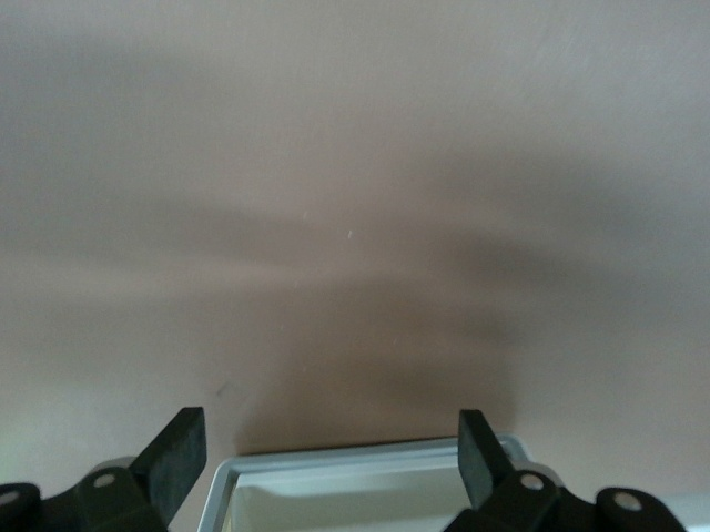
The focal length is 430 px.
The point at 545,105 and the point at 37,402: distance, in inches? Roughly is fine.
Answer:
approx. 19 in
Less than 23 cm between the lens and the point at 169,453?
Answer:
yes
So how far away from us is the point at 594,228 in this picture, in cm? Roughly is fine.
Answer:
approx. 32 cm
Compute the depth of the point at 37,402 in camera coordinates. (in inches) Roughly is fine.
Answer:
approx. 15 in
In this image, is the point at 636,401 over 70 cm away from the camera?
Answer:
no
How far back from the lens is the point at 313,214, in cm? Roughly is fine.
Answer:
approx. 31 cm
